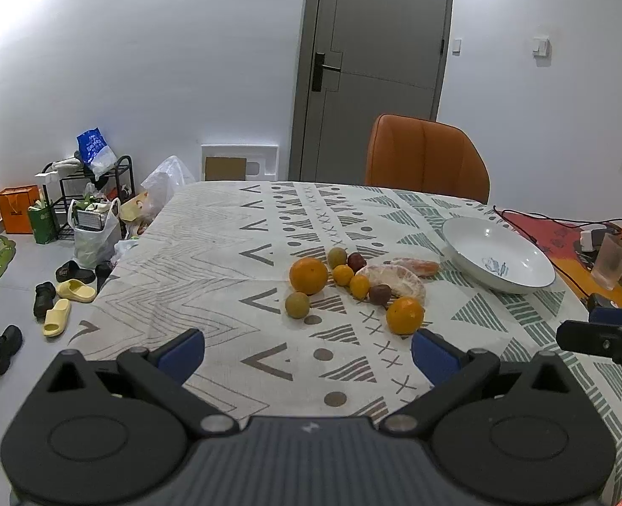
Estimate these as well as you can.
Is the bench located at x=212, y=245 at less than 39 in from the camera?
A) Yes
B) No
A)

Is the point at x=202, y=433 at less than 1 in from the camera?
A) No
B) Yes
A)

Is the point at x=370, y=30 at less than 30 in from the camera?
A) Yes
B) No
B)

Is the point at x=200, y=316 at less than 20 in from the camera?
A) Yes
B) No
A)

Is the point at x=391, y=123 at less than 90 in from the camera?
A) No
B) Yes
B)

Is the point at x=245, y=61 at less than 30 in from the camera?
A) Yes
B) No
B)

